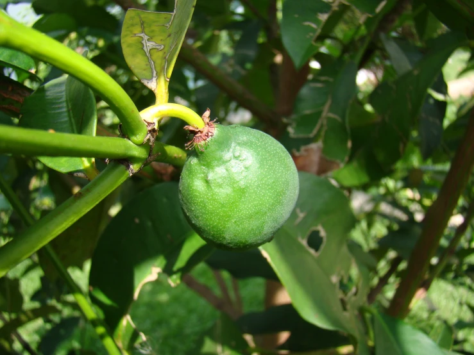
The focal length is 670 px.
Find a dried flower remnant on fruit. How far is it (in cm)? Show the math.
Pixel: (201, 132)
Opposite edges: (190, 148), (210, 109)
Span in pixels = √((210 − 190)² + (148 − 109)²) = 44 px
True span ≈ 1.6 cm
Distance from the camera = focal length × true span ÷ span in pixels = 670 × 1.6 ÷ 44 = 24.4 cm
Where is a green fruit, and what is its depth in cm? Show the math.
Pixel: (238, 188)
Opposite edges: (226, 248), (250, 129)
Span in pixels = √((250 − 226)² + (248 − 129)²) = 121 px
True span ≈ 4.5 cm
Distance from the camera = focal length × true span ÷ span in pixels = 670 × 4.5 ÷ 121 = 24.9 cm
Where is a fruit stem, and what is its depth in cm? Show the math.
Pixel: (172, 113)
Opposite edges: (140, 111), (202, 119)
Span in pixels = √((202 − 140)² + (119 − 111)²) = 63 px
True span ≈ 2.1 cm
Distance from the camera = focal length × true span ÷ span in pixels = 670 × 2.1 ÷ 63 = 22.3 cm
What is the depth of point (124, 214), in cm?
33.3
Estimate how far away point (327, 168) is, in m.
0.397
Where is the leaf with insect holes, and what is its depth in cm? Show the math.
Pixel: (320, 262)
Opposite edges: (303, 172), (360, 353)
Span in pixels = √((360 − 303)² + (353 − 172)²) = 190 px
True span ≈ 9.8 cm
Distance from the camera = focal length × true span ÷ span in pixels = 670 × 9.8 ÷ 190 = 34.6 cm
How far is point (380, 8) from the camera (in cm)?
36.5
